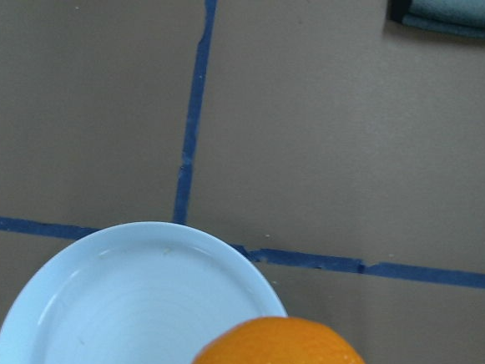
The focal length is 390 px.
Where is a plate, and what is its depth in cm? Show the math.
Pixel: (112, 321)
Edges: (9, 311), (284, 311)
Size in the image = 284 − 9 = 275 px
Physical size ≈ 17.3 cm
Distance from the camera = focal length × physical size / size in the image = 390 × 17.3 / 275 = 24.5 cm
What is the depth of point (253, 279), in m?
0.244
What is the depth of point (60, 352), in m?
0.252
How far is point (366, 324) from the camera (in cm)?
25.1
